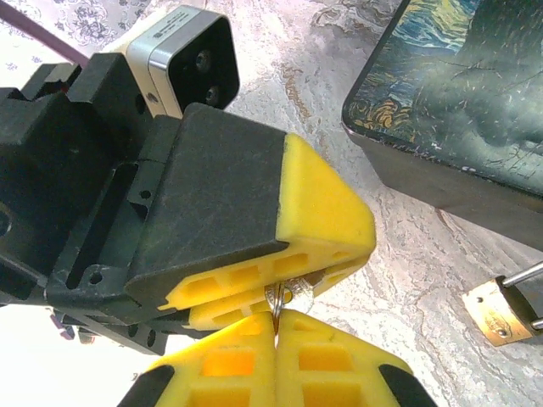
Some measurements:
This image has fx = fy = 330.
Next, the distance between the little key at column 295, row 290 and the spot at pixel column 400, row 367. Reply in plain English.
Measured point to point, the little key at column 295, row 290 and the spot at pixel column 400, row 367 are 4.3 cm apart.
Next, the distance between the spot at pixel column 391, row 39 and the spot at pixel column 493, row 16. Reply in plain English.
Measured point to point, the spot at pixel column 391, row 39 and the spot at pixel column 493, row 16 are 4.3 cm apart.
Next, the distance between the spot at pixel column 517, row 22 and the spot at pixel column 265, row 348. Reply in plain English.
Measured point to point, the spot at pixel column 517, row 22 and the spot at pixel column 265, row 348 are 16.5 cm apart.
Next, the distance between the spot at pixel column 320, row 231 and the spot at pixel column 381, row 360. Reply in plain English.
Measured point to point, the spot at pixel column 320, row 231 and the spot at pixel column 381, row 360 are 3.2 cm apart.
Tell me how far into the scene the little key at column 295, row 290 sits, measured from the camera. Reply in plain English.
The camera sees the little key at column 295, row 290 at a depth of 10.1 cm.
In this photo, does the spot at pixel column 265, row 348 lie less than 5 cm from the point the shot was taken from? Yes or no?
No
